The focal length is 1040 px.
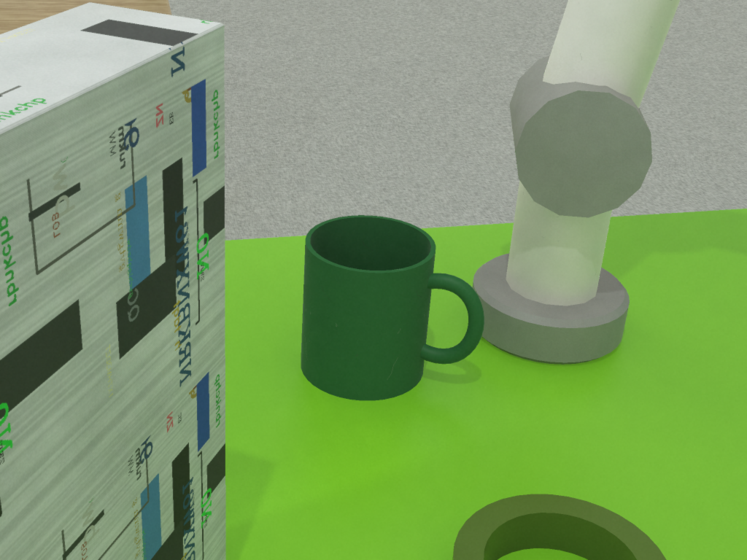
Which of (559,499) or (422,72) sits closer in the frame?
(559,499)

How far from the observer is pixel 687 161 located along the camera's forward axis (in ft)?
9.601

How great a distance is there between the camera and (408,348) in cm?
64.8

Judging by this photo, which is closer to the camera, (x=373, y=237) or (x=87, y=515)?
(x=87, y=515)

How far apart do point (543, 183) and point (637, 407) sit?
0.512ft

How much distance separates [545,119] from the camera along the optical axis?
63.4 cm

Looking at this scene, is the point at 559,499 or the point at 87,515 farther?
the point at 559,499

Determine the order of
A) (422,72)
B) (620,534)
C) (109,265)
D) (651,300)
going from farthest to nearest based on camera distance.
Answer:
(422,72) > (651,300) > (620,534) > (109,265)

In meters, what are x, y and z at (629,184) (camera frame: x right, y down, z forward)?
(0.160, -0.059, 0.649)

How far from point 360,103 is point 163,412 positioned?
2863 mm

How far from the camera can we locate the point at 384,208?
250.5cm

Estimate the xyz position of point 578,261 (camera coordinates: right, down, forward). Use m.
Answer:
(0.136, -0.012, 0.693)

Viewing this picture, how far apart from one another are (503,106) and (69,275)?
3038mm

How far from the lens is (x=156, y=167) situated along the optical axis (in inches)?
13.69

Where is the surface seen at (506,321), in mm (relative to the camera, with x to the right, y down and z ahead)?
(90, 28, 702)

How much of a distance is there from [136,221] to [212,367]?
0.103 meters

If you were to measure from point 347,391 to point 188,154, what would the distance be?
0.310 meters

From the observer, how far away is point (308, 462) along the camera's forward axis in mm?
596

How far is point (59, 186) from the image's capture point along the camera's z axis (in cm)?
29.6

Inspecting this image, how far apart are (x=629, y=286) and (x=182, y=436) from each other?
0.490 metres

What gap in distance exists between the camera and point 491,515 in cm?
52.9

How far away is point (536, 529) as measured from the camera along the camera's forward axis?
0.539 metres

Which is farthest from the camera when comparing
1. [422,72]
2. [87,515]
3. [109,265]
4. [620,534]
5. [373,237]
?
[422,72]
